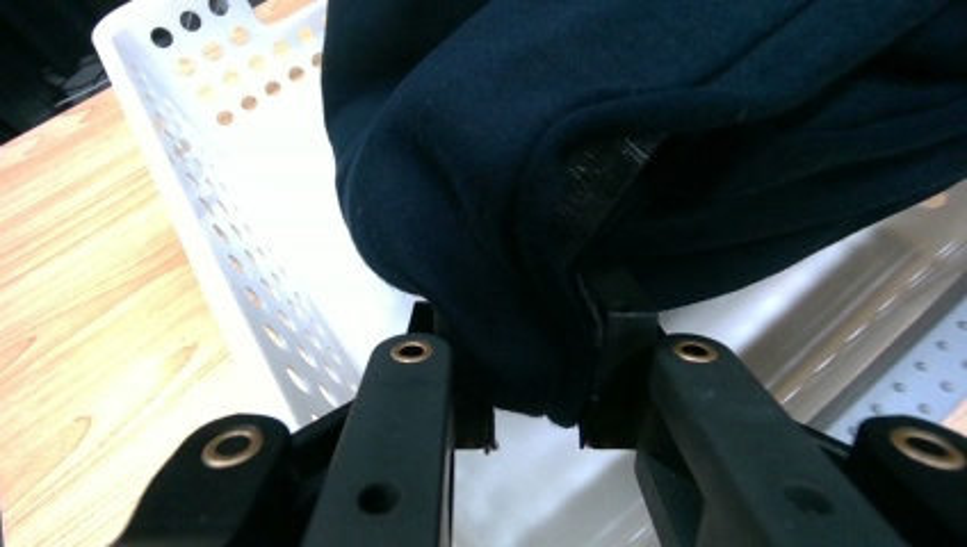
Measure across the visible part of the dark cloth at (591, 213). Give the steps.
Physical span ~ 9.7 cm
Endpoints: (345, 213), (890, 213)
Span in the image = 890 - 345 = 545 px
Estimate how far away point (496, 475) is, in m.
0.167
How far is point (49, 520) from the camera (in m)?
0.189
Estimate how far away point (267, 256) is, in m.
0.199
